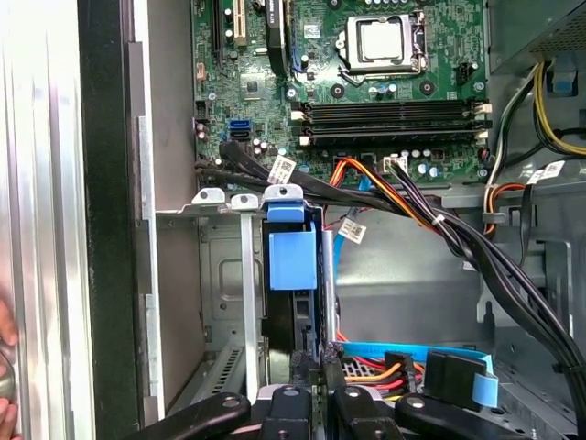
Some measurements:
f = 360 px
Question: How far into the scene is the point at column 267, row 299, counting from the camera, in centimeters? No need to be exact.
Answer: 17

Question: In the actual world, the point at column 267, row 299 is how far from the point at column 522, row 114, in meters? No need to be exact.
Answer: 0.28

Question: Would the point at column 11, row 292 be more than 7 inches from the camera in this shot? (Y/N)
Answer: Y.

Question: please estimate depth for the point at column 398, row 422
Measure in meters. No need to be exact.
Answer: 0.10

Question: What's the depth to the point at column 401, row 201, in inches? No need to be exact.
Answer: 10

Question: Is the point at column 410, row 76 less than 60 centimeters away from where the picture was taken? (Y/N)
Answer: Y.

